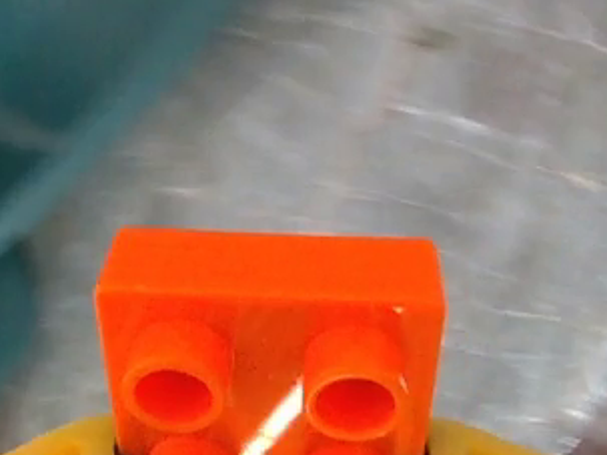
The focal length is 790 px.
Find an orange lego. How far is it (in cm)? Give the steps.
Position in the image: (269, 361)
Opposite edges: (119, 439), (423, 451)
Size in pixels = √((423 - 119)² + (451 - 439)²) = 304 px
True size ≈ 3.0 cm
Distance from the camera = focal length × true size / size in pixels = 790 × 3.0 / 304 = 7.8 cm
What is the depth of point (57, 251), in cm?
26.3
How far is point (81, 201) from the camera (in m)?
0.25
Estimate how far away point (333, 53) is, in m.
0.20
